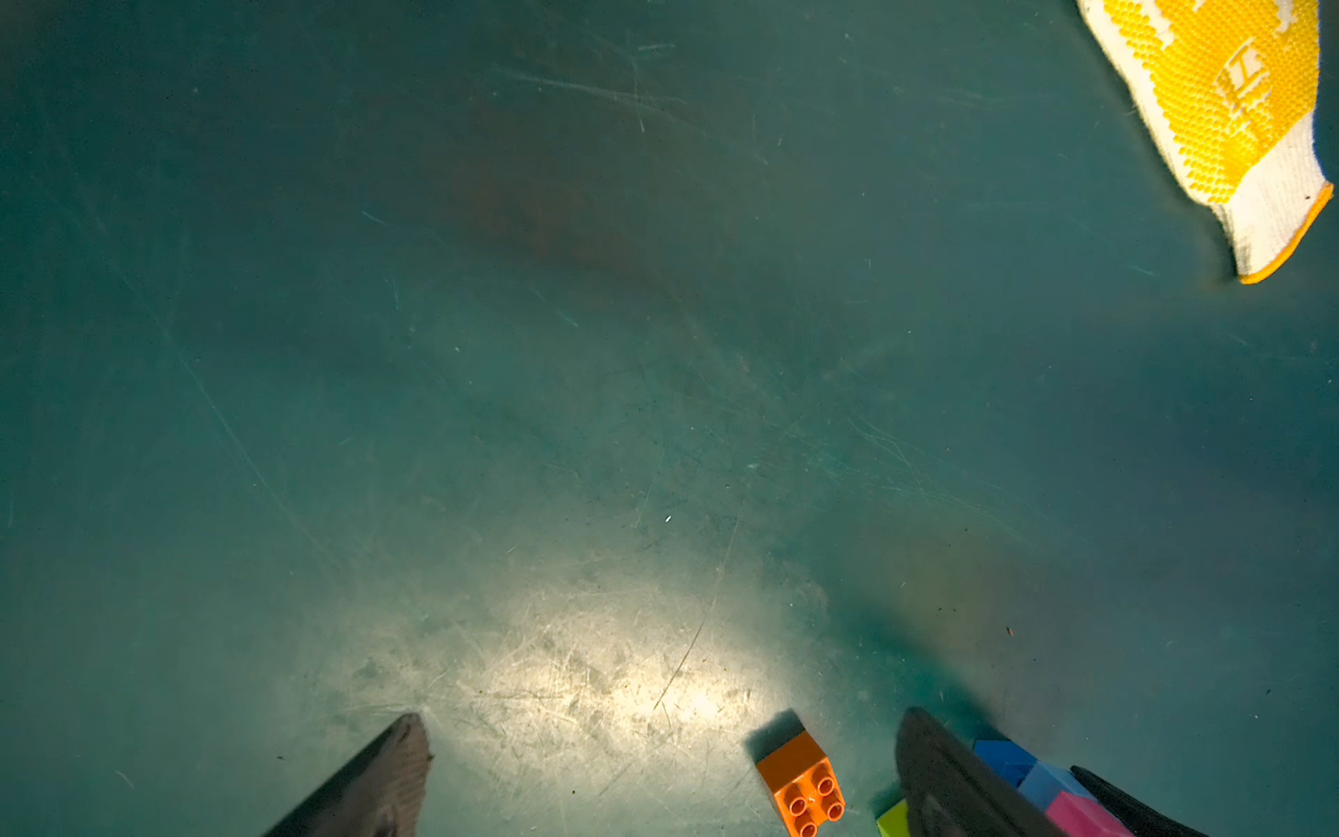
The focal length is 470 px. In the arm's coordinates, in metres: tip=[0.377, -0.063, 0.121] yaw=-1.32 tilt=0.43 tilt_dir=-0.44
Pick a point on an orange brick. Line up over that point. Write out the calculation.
Orange brick: pixel (797, 768)
Spot straight below the gripper: (589, 532)
Offset right in the image ≈ 0.095 m
Offset up in the image ≈ -0.116 m
Image right, in the arm's axes = (cos(yaw), sin(yaw)) = (cos(-1.32), sin(-1.32)) = (0.248, -0.969)
Image up, in the arm's axes = (-sin(yaw), cos(yaw)) = (0.969, 0.248)
Move = offset right × image right + offset up × image up = 0.095 × (0.248, -0.969) + (-0.116) × (0.969, 0.248) = (-0.089, -0.121) m
New position = tip + move = (0.377, -0.063) + (-0.089, -0.121) = (0.288, -0.184) m
Length of the move = √((-0.089)² + (-0.121)²) = 0.150 m
Already lined up (within 0.02 m)? 0.150 ≥ 0.02, so no
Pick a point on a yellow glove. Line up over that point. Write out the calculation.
Yellow glove: pixel (1215, 62)
Spot straight below the gripper: (589, 532)
Offset right in the image ≈ 0.320 m
Offset up in the image ≈ 0.208 m
Image right, in the arm's axes = (cos(yaw), sin(yaw)) = (cos(-1.32), sin(-1.32)) = (0.248, -0.969)
Image up, in the arm's axes = (-sin(yaw), cos(yaw)) = (0.969, 0.248)
Move = offset right × image right + offset up × image up = 0.320 × (0.248, -0.969) + 0.208 × (0.969, 0.248) = (0.281, -0.258) m
New position = tip + move = (0.377, -0.063) + (0.281, -0.258) = (0.658, -0.321) m
Length of the move = √(0.281² + (-0.258)²) = 0.381 m
Already lined up (within 0.02 m)? 0.381 ≥ 0.02, so no
